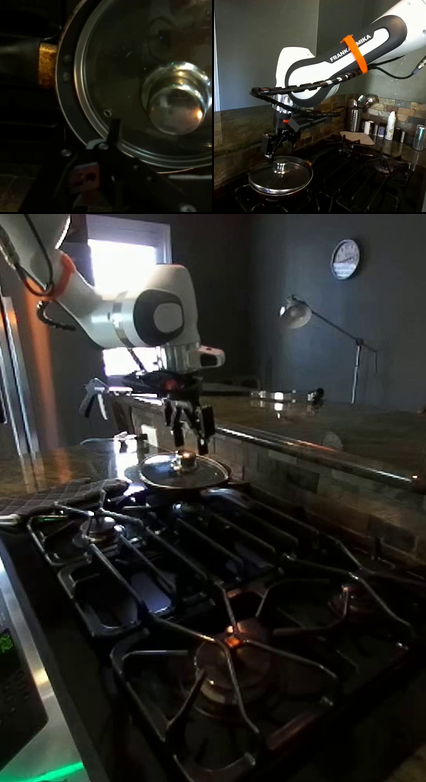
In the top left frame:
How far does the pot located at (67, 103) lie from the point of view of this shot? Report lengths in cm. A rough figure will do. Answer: Around 21 cm
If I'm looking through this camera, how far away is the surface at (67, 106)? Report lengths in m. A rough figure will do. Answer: Around 0.21 m
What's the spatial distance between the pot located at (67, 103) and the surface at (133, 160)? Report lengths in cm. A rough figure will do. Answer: Around 13 cm
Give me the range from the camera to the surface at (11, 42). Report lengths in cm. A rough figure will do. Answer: Around 19 cm
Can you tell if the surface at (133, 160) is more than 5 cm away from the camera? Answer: Yes
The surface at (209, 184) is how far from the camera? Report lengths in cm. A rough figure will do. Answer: Around 9 cm
